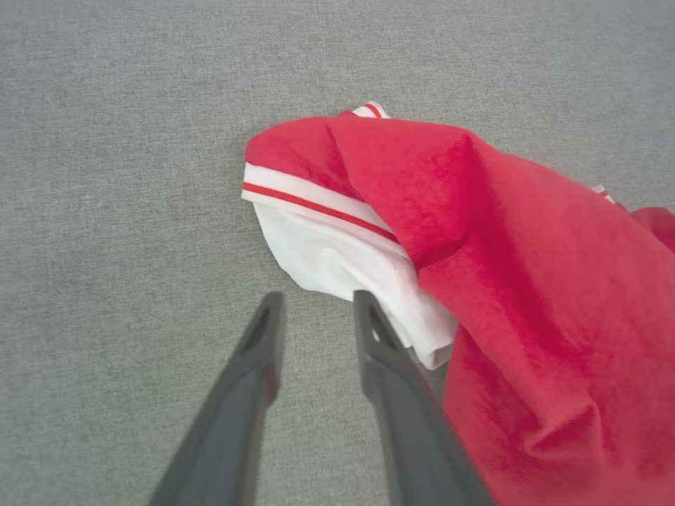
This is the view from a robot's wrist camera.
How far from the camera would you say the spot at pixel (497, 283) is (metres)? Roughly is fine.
~0.13 metres

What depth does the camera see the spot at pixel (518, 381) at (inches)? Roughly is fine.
~5 inches

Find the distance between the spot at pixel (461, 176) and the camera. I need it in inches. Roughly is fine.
~5 inches

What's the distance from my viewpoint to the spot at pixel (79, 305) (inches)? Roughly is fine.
~6 inches

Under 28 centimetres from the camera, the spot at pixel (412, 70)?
yes

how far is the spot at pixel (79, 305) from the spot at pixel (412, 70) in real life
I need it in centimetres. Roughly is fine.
~22 centimetres

